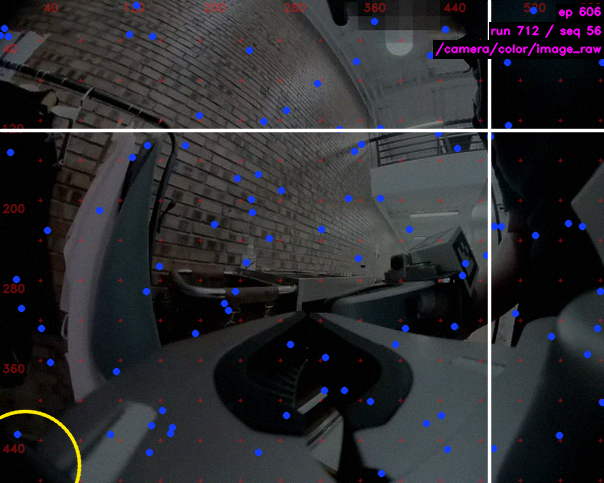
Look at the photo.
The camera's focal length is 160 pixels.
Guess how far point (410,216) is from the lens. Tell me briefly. Around 3.52 m.
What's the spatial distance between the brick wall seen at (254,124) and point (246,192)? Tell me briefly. ~0.47 m
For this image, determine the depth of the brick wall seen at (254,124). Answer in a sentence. I'd estimate 0.89 m.
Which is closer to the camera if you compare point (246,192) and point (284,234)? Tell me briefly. Point (246,192), I think.
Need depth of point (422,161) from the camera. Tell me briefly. Roughly 2.28 m.
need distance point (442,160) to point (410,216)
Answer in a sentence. I'd say 1.67 m.
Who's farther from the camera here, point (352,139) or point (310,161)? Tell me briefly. Farther: point (352,139)
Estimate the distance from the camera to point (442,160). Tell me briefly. 2.06 m or so.
